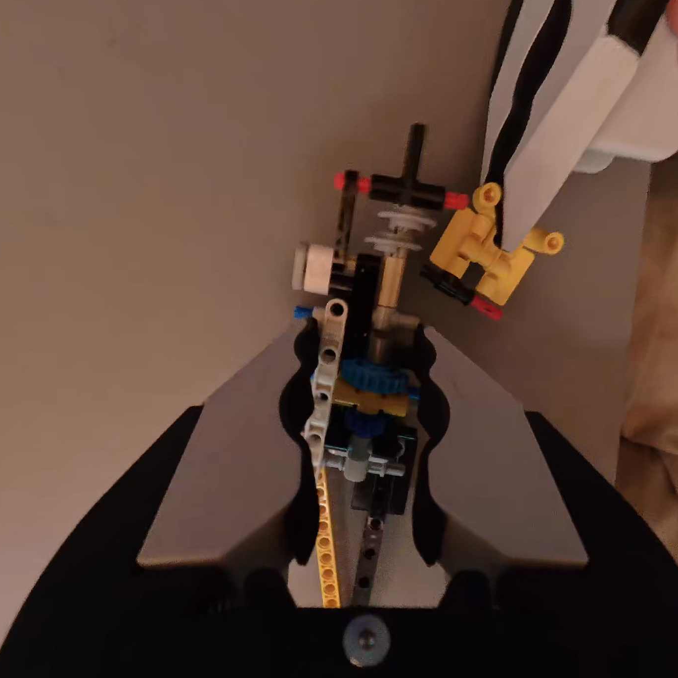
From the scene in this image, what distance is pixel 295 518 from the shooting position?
0.070 m

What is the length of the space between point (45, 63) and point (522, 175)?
0.182 metres

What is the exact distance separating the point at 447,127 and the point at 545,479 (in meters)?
0.164

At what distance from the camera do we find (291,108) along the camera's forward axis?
0.177 metres

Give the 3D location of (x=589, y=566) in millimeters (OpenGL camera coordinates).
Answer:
(40, -36, -57)

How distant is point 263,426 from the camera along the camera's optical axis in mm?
90

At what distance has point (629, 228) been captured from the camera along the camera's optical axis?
194 mm

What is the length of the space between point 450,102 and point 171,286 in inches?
5.76

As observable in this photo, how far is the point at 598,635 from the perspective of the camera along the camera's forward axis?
48mm

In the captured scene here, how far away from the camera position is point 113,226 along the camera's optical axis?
174 millimetres

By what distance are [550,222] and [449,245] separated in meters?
0.073

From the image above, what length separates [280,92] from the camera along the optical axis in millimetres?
176

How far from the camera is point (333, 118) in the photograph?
0.179 meters

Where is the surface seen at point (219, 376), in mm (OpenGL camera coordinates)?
(-52, -18, -181)

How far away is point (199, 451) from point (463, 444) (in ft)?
0.182

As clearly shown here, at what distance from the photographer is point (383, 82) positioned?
0.588 ft

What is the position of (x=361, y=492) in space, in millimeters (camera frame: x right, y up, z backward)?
(10, -65, -163)
